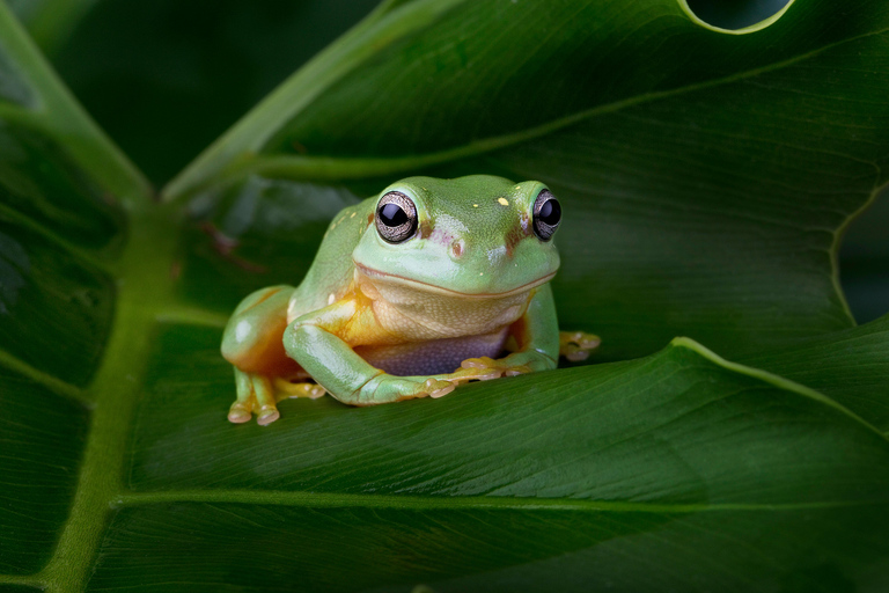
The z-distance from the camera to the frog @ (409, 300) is 0.157 m.
